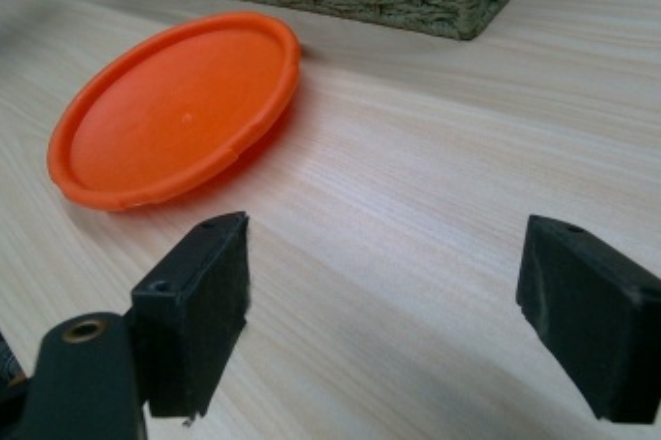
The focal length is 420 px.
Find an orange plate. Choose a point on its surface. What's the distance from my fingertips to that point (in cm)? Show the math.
Where the fingertips would meet: pixel (375, 231), depth ≈ 11.2 cm
Orange plate: pixel (190, 95), depth ≈ 25.5 cm
Ahead = object depth - fingertip depth = 25.5 - 11.2 = 14.3 cm
Right of the fingertips ≈ -10.1 cm
Down from the fingertips ≈ -7.4 cm
Total distance = sqrt(ahead^2 + right^2 + down^2) = sqrt(14.3^2 + (-10.1)^2 + (-7.4)^2) = 19.0 cm
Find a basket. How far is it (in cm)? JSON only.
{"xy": [446, 6], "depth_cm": 21.4}
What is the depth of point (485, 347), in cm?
13.3
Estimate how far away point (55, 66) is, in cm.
35.0
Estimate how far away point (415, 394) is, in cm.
13.1
